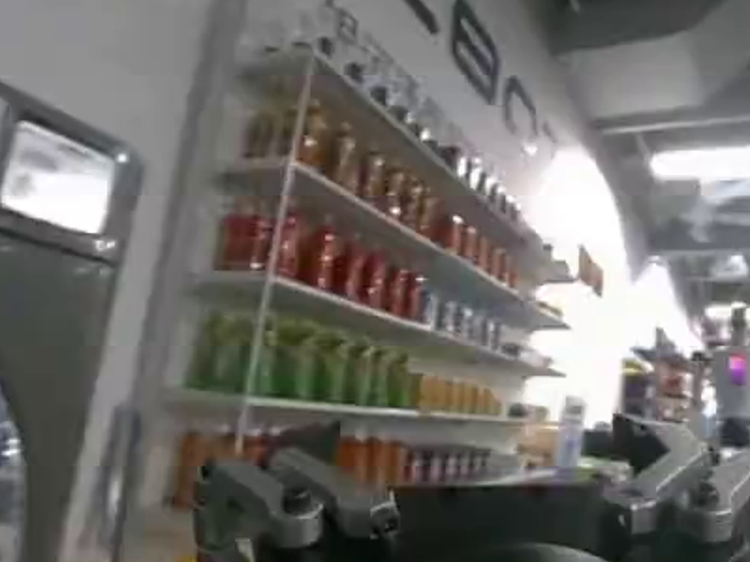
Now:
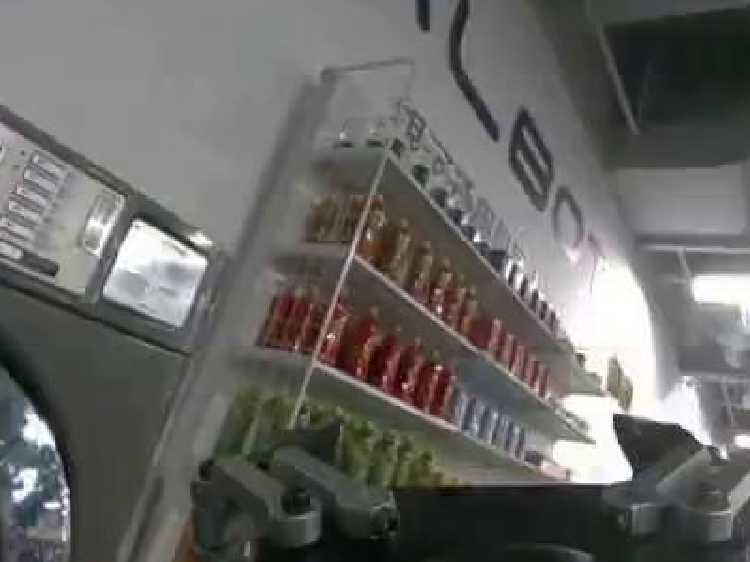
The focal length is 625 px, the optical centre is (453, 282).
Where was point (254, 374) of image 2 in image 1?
[214, 300]
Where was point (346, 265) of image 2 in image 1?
[289, 175]
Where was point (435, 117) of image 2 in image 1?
[366, 15]
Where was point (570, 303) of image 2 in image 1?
[531, 194]
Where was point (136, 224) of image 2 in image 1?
[24, 127]
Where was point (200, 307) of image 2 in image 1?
[118, 213]
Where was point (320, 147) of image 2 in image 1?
[244, 55]
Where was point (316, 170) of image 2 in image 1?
[244, 80]
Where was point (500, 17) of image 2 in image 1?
out of view
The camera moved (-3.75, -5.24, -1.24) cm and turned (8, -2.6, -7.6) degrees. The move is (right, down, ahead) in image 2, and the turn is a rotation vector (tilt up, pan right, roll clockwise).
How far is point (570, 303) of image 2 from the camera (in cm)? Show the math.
Match in image 1: (531, 194)
Lens distortion: small
Without the rotation = (531, 194) rotated by (-8, 2.6, 7.6) degrees = (564, 294)
Shift in y = 294 - 303 = -9 px, too small to triangulate
Estimated depth ≈ 431.9 cm
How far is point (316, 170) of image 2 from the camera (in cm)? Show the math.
Match in image 1: (244, 80)
Lens distortion: small
Without the rotation = (244, 80) rotated by (-8, 2.6, 7.6) degrees = (303, 152)
Shift in y = 152 - 170 = -18 px
Pixels from centre = 152 - 282 = -130 px
Depth = (focal length · move down - pixels from centre · move ahead) / shift = (625 · (-5.24) - (-130) · (-1.24)) / (-18) = (-3275 - 161.2) / (-18) = -3436.2 / (-18) = 190.9 cm
